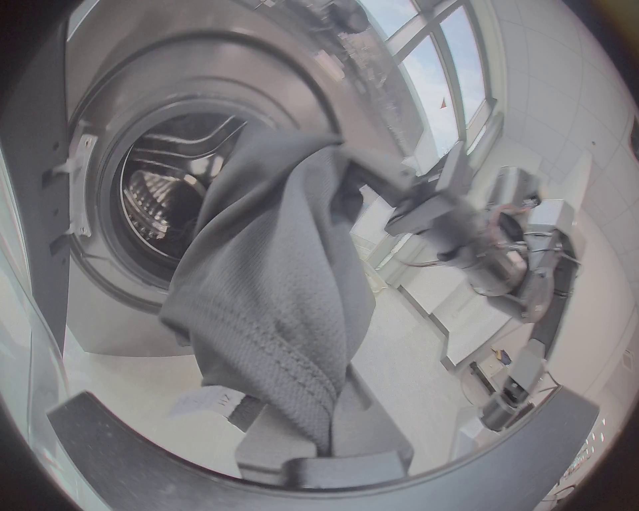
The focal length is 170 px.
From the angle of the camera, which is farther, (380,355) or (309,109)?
(380,355)

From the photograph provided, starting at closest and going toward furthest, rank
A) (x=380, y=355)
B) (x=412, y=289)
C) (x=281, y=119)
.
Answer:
(x=281, y=119), (x=380, y=355), (x=412, y=289)

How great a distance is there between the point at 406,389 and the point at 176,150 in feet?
4.862

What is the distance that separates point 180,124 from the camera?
0.912 feet

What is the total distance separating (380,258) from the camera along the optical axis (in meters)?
2.030

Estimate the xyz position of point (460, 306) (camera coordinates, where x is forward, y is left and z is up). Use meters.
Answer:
(1.809, -1.848, -0.667)

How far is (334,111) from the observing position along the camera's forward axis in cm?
19.9

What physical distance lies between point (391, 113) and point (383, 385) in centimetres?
110.1

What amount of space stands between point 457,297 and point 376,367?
1.797 metres

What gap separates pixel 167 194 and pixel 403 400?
4.494 ft

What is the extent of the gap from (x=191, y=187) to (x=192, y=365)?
0.519 m

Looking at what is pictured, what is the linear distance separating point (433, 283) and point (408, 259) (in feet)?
1.589

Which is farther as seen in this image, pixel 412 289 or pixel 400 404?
pixel 412 289

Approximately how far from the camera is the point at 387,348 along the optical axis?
105.9 cm

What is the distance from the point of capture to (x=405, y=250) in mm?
2029

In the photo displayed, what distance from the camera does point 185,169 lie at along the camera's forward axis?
0.360 metres

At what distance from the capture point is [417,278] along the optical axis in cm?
215.1

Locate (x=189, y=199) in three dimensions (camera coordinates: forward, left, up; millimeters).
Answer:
(404, 363, 156)

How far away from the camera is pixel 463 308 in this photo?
1779 mm

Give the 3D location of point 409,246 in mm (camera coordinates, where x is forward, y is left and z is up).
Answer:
(2014, -1138, 115)

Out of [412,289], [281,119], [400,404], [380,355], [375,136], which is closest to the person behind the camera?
[281,119]

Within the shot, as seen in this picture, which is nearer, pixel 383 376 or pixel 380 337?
pixel 383 376

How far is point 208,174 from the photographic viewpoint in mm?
402
